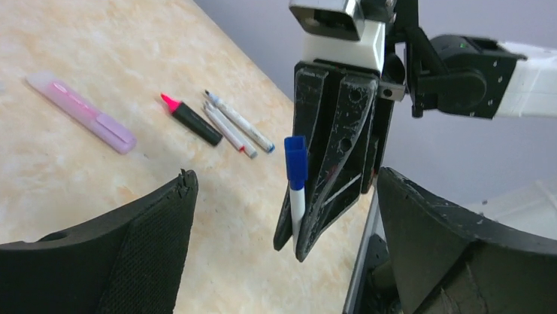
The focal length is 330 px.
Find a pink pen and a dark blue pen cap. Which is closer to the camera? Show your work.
Pink pen: at (112, 132), depth ≈ 33.6 cm
Dark blue pen cap: at (296, 153), depth ≈ 18.9 cm
Depths: 18.9 < 33.6
Closer to the camera: dark blue pen cap
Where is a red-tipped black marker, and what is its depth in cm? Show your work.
Pixel: (183, 114)
Opposite edges: (161, 95), (218, 142)
Apparent size = sqrt((218 - 161)^2 + (142 - 95)^2) = 74 px
Actual size ≈ 9.8 cm
Depth = focal length * actual size / apparent size = 330 * 9.8 / 74 = 43.7 cm
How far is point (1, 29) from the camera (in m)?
0.344
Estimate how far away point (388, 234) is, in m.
0.130
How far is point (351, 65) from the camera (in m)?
0.228
